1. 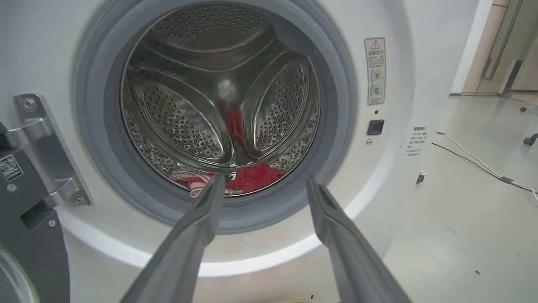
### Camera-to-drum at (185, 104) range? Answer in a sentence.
The drum at (185, 104) sits about 53.3 cm away.

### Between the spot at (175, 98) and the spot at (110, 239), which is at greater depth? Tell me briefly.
The spot at (175, 98).

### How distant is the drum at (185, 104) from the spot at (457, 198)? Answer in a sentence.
That's roughly 108.7 cm.

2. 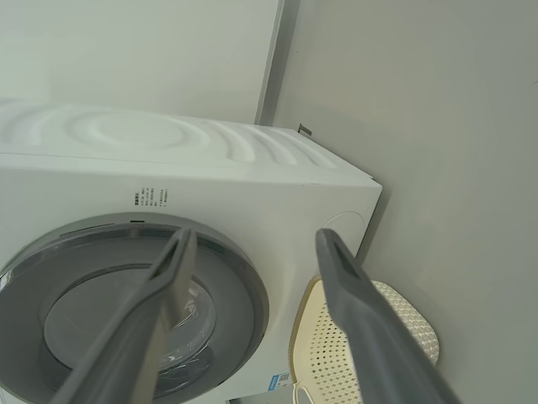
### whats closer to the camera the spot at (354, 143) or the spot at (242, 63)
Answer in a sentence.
That's the spot at (354, 143).

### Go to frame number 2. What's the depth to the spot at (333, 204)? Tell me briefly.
Roughly 51.7 cm from the viewpoint.

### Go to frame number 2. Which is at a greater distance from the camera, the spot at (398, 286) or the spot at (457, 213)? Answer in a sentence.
I think the spot at (398, 286).

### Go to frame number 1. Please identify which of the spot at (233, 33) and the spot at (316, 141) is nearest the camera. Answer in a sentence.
The spot at (316, 141) is the nearer one.

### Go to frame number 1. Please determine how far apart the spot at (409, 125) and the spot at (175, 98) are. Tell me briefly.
50.7 cm

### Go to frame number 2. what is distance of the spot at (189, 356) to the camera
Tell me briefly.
Around 58.3 cm.

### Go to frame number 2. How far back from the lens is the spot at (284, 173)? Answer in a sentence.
It's 49.8 cm away.

